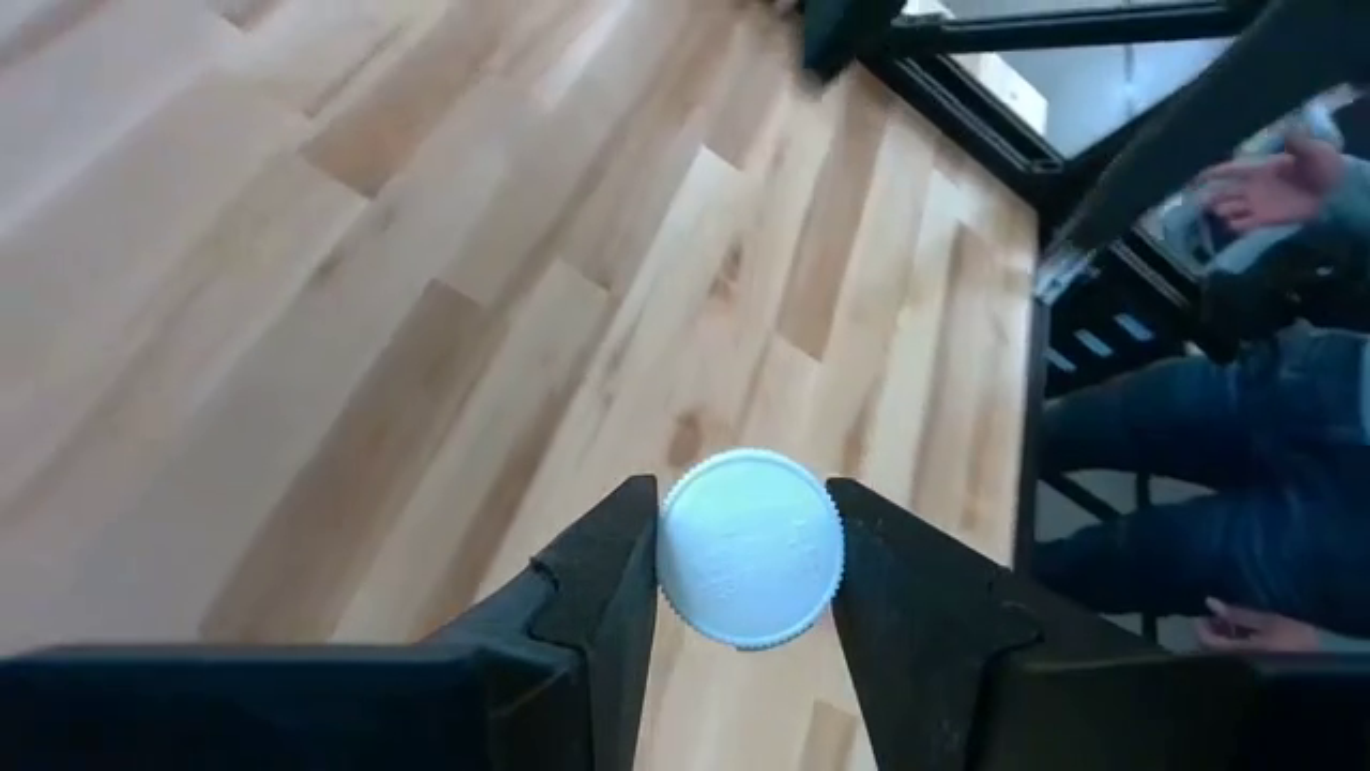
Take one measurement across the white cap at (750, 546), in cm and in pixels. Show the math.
Real span ≈ 2.6 cm
Endpoints: (750, 450), (750, 647)
Span in pixels = 647 − 450 = 197 px
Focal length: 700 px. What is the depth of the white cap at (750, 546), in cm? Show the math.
Depth = focal length × real span / span in pixels = 700 × 2.6 / 197 = 9.2 cm
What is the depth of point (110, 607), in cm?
24.1
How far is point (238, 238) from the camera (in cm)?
30.0
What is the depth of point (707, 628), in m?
0.09
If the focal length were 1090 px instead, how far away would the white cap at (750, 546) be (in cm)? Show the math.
Depth = focal length × real span / span in pixels = 1090 × 2.6 / 197 = 14.4 cm
